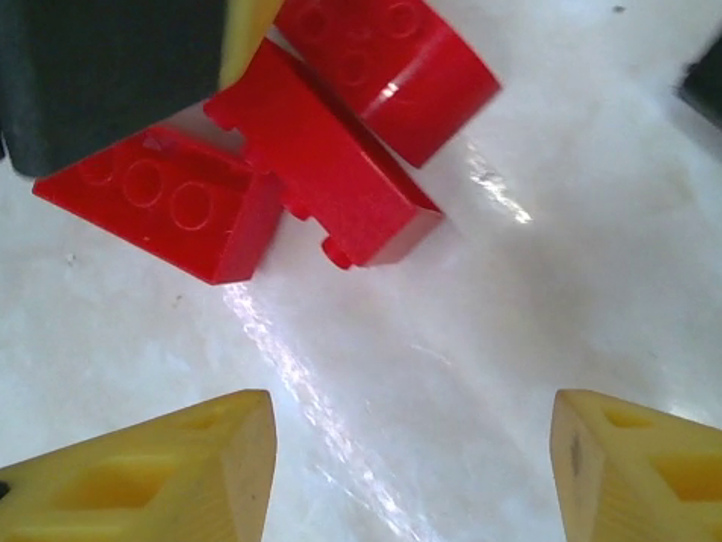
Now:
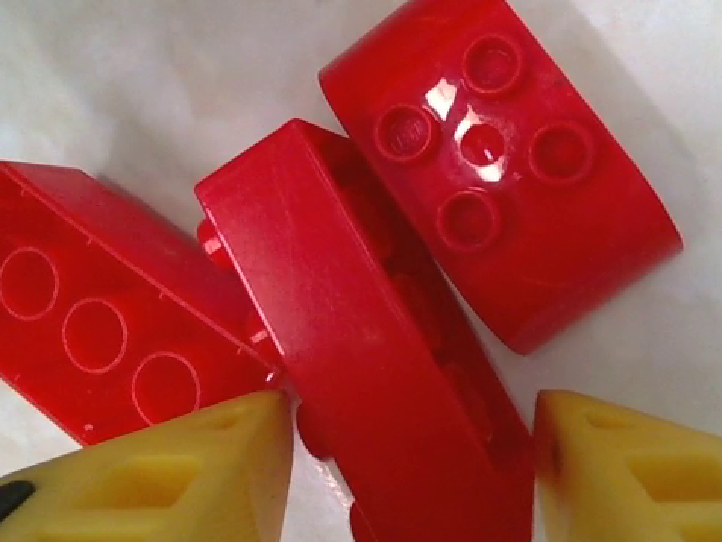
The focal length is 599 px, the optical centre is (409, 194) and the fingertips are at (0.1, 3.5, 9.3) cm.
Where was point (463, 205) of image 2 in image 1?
[352, 60]
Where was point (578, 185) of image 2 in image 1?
[412, 37]
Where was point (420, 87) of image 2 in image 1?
out of view
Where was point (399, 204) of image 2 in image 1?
[316, 66]
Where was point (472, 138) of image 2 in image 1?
[352, 20]
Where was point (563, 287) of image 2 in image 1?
[430, 115]
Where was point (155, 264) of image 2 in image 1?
[185, 137]
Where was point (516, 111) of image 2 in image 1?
[374, 1]
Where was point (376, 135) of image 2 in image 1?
[298, 28]
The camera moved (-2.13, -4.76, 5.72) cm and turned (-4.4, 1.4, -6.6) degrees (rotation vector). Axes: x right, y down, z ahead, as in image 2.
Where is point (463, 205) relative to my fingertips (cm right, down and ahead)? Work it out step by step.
Match in image 1: (352, 60)
Lens distortion: small
Corrected for the turn = (352, 60) rotated by (4.4, -1.4, 6.6) degrees = (355, 4)
Parallax in y = 4 − 205 = -201 px
Pixels from centre = 4 − 194 = -190 px
Depth = (focal length × move down − pixels from centre × move ahead) / parallax = (599 × (-4.76) − (-190) × 5.72) / (-201) = (-2851.24 − (-1086.8)) / (-201) = -1764.44 / (-201) = 8.8 cm
Right of the camera = (x − centre x) × depth / focal length = (463 − 409) × 8.8 / 599 = 0.8 cm
Down from the camera = (y − centre y) × depth / focal length = (205 − 194) × 8.8 / 599 = 0.2 cm
From the fingertips = (right, down, depth) − fingertips = (0.8, 0.2, 8.8) − (0.1, 3.5, 9.3) = (0.7, -3.3, -0.5) cm
Is that point where the fingertips would close? no
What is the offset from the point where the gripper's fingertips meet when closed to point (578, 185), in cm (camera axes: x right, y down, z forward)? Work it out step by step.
Match in image 1: (412, 37)
Lens distortion: small
Corrected for the turn = (412, 37) rotated by (4.4, -1.4, 6.6) degrees = (418, -13)
Parallax in y = -13 − 185 = -198 px
Pixels from centre = -13 − 194 = -207 px
Depth = (focal length × move down − pixels from centre × move ahead) / parallax = (599 × (-4.76) − (-207) × 5.72) / (-198) = (-2851.24 − (-1184.04)) / (-198) = -1667.2 / (-198) = 8.4 cm
Right of the camera = (x − centre x) × depth / focal length = (578 − 409) × 8.4 / 599 = 2.4 cm
Down from the camera = (y − centre y) × depth / focal length = (185 − 194) × 8.4 / 599 = -0.1 cm
From the fingertips = (right, down, depth) − fingertips = (2.4, -0.1, 8.4) − (0.1, 3.5, 9.3) = (2.3, -3.6, -0.9) cm
Is that point where the fingertips would close? no
